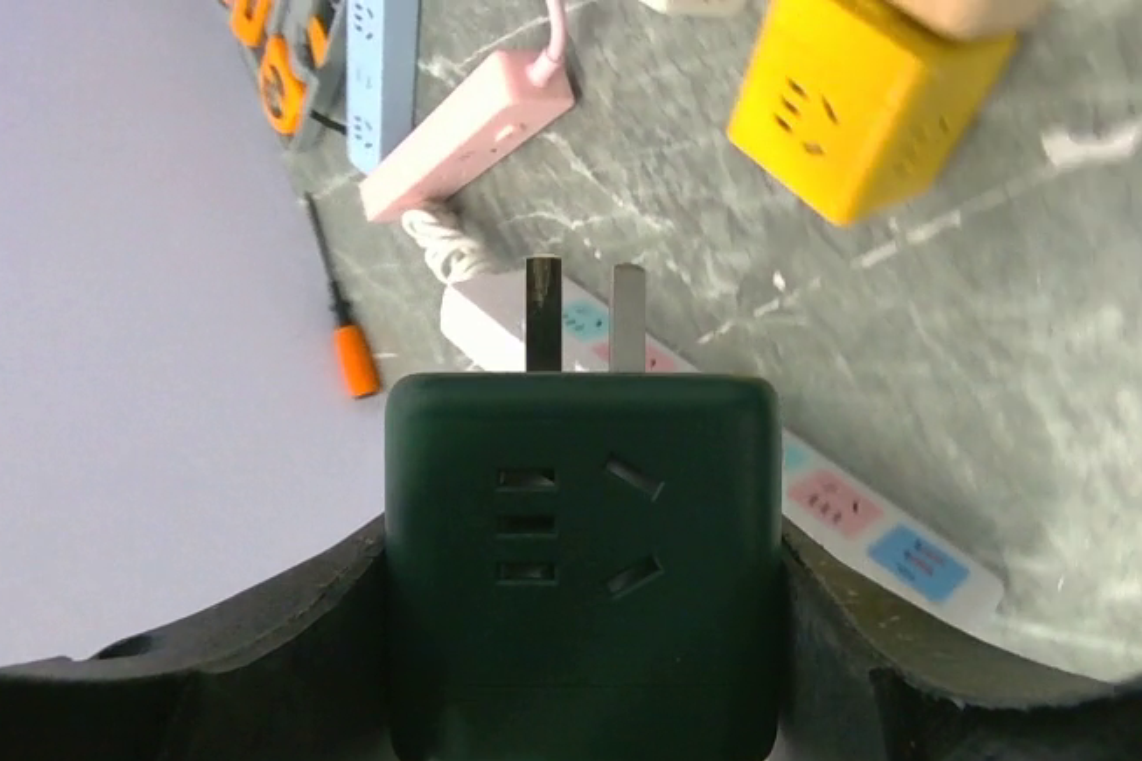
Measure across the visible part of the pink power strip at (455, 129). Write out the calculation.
True span ~ 4.7 cm
Endpoints: (438, 106), (484, 170)
Apparent span = sqrt((484 - 438)**2 + (170 - 106)**2) = 79 px
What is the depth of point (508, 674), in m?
0.105
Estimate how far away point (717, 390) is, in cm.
10.6
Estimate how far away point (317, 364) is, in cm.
66.8
